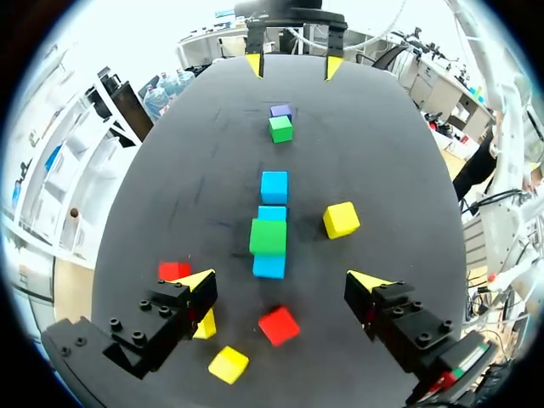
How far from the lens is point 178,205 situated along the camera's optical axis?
9.27 inches

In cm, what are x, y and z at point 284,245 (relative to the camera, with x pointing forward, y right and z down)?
(14.9, 0.3, 3.2)

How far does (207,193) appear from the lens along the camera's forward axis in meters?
0.242

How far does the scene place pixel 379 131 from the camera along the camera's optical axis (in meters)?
0.287

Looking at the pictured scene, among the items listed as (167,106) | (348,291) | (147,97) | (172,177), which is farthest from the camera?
(167,106)

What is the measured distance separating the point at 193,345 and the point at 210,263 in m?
0.116

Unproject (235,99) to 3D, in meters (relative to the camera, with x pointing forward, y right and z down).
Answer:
(0.341, -0.100, -0.245)

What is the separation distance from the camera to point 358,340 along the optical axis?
15.4cm

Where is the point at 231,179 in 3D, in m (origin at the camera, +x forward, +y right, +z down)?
(0.249, -0.070, -0.040)

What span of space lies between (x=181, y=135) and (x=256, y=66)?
0.688 feet

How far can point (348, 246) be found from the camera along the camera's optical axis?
0.204 metres

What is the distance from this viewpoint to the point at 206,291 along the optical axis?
87mm

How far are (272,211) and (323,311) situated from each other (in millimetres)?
129

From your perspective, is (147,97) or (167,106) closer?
(147,97)

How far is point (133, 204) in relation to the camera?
240 mm

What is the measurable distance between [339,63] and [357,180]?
169 mm

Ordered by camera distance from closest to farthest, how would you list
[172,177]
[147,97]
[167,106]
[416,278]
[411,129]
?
[416,278] < [172,177] < [411,129] < [147,97] < [167,106]

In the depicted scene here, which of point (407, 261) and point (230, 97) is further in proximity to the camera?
point (230, 97)

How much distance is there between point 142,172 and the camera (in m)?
0.269

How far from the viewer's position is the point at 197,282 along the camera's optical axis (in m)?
0.082

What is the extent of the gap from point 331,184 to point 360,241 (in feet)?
0.290

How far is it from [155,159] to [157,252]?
186mm

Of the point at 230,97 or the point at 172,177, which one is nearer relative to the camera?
the point at 172,177
